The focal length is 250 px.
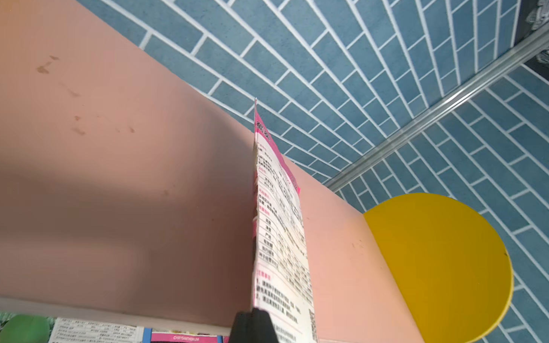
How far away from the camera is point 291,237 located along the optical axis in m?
0.159

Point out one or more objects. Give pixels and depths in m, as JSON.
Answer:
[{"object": "bag", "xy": [282, 242], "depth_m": 0.142}]

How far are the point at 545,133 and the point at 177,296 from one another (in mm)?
837

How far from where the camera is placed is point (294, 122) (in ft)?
1.899

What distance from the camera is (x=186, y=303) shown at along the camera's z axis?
119 mm

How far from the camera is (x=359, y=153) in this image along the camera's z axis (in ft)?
2.668

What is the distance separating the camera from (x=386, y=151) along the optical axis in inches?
31.48

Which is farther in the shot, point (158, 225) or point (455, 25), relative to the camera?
point (455, 25)

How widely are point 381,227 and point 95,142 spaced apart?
1.389 feet

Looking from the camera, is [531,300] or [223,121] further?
[531,300]

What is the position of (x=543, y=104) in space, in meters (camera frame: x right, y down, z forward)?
(0.610, -0.145, 0.639)

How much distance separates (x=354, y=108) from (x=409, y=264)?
0.354 meters

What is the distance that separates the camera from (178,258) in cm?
12.8

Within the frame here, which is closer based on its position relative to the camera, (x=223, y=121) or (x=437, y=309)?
(x=223, y=121)

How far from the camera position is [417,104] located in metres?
0.708

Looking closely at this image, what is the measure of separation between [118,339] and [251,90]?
403mm

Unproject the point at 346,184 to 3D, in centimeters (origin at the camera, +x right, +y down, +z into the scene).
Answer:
(23.7, 4.1, 87.2)

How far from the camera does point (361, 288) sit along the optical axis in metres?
0.291
